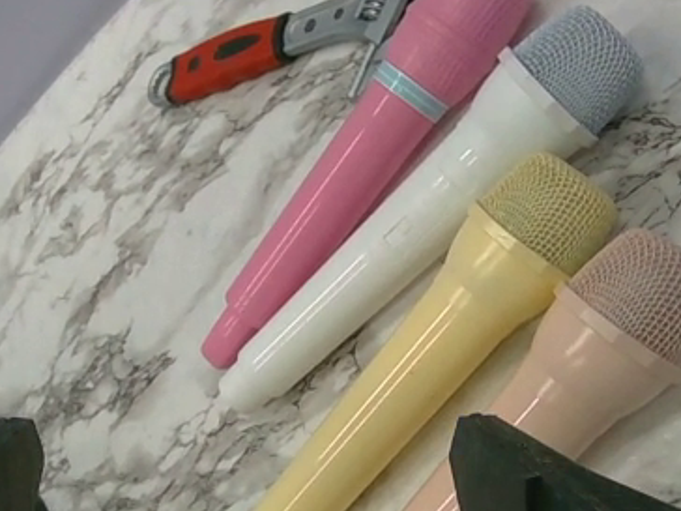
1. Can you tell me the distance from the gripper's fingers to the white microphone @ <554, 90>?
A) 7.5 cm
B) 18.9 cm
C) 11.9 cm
B
